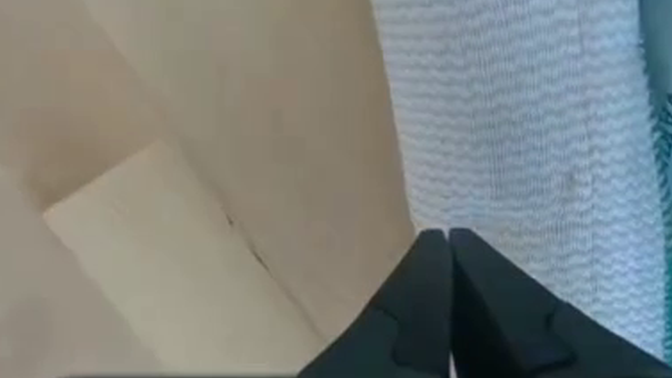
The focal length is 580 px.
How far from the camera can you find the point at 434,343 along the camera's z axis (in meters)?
0.065

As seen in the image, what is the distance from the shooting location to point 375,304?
0.248ft

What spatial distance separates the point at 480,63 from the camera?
0.401ft

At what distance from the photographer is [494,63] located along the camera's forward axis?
121mm

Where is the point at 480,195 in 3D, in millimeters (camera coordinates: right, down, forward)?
(34, 1, 133)

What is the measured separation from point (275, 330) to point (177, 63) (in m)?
0.080

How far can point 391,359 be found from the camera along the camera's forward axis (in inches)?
2.41

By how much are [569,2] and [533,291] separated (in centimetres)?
6.7

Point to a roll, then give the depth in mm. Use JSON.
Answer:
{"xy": [507, 63], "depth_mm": 120}

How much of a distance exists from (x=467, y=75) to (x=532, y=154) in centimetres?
2.3

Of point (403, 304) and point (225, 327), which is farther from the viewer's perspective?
point (225, 327)

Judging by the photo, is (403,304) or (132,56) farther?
(132,56)

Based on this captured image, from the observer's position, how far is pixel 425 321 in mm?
70

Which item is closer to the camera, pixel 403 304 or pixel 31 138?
pixel 403 304

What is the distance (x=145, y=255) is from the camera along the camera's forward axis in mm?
166

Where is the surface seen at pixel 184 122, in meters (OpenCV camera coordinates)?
(-0.040, -0.018, 0.156)

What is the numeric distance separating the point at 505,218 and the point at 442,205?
15mm

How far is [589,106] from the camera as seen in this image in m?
0.120
